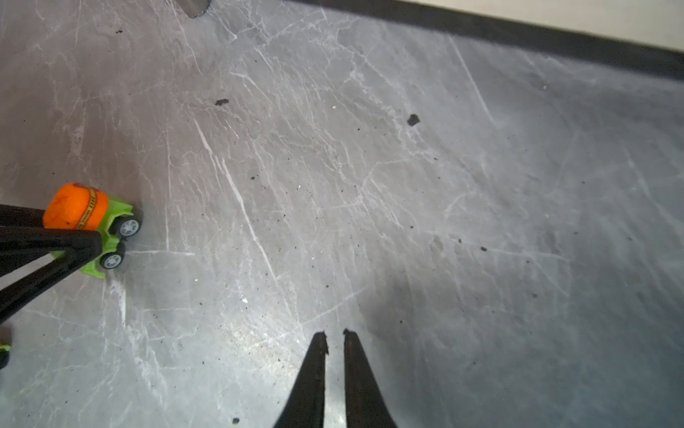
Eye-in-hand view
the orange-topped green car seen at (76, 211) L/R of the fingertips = left
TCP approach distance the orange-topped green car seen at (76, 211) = 6 cm
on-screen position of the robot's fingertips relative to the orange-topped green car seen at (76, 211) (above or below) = below
